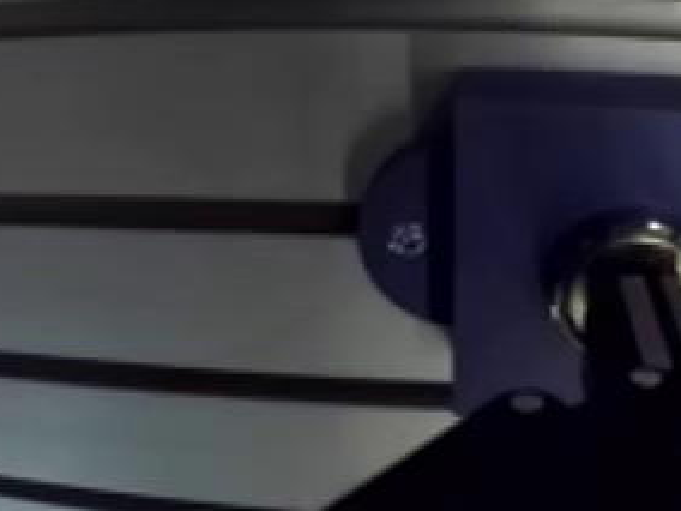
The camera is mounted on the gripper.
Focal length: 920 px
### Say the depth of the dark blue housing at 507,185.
18 cm

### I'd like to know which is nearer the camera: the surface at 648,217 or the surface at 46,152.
the surface at 648,217

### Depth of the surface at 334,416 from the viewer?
25 cm

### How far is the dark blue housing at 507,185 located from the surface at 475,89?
2 cm

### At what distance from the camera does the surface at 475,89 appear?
18 cm

